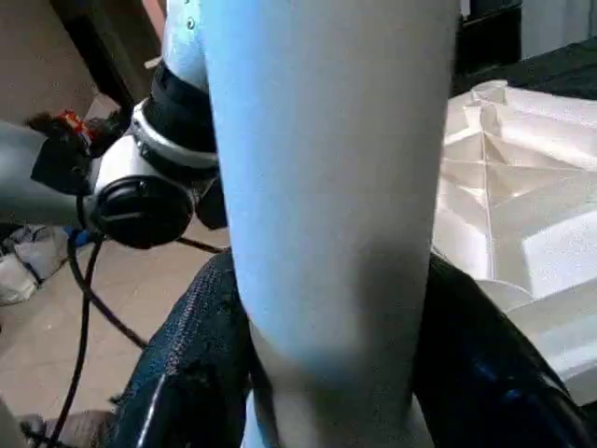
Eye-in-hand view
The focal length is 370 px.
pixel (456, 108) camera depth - 66.1cm
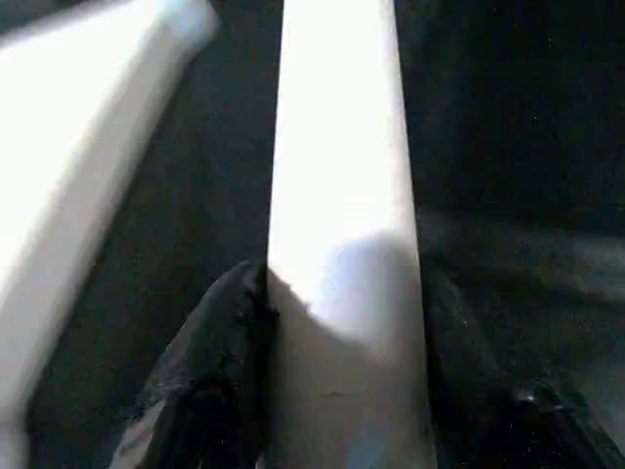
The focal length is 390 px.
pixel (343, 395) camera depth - 7.6cm
